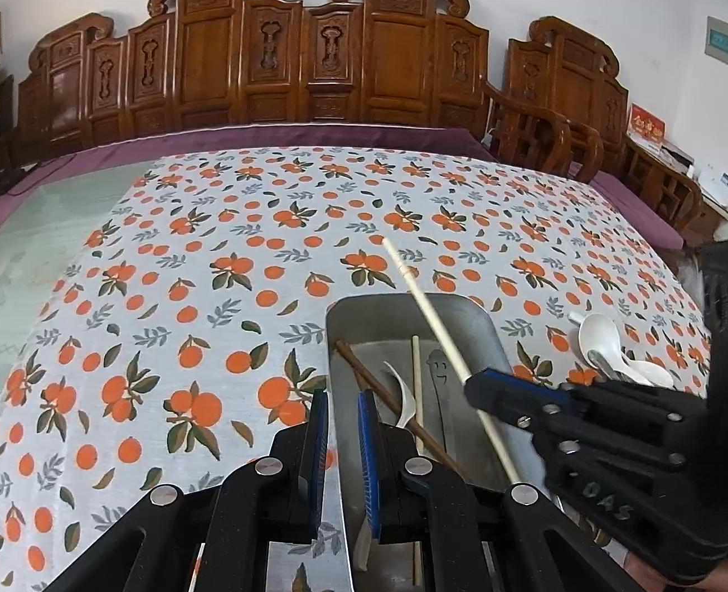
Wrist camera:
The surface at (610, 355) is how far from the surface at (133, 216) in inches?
It's about 24.7 in.
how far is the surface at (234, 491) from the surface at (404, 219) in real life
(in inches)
The distance is about 16.0 in.
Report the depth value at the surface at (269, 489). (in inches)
2.7 in from the camera.
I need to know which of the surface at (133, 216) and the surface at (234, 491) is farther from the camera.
The surface at (133, 216), I'd say.
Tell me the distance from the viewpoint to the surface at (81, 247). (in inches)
Depth: 13.8 in.
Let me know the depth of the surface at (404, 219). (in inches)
Somewhere near 17.2 in.
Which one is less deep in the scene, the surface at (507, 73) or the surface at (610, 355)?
the surface at (610, 355)
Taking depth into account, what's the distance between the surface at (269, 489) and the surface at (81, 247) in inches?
Straight line: 18.7 in.
